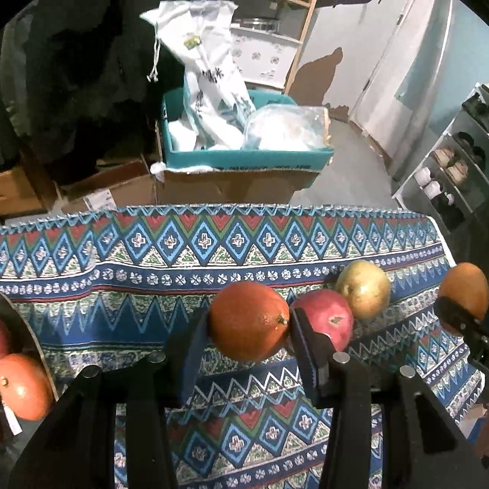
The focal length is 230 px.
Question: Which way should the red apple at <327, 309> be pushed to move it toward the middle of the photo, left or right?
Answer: left

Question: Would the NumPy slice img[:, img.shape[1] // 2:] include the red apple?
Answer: yes

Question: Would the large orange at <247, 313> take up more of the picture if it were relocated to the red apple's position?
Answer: no

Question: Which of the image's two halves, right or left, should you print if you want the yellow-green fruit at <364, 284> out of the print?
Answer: left

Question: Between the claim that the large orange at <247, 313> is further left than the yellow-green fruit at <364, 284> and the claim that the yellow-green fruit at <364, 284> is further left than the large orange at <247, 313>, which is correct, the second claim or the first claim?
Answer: the first claim

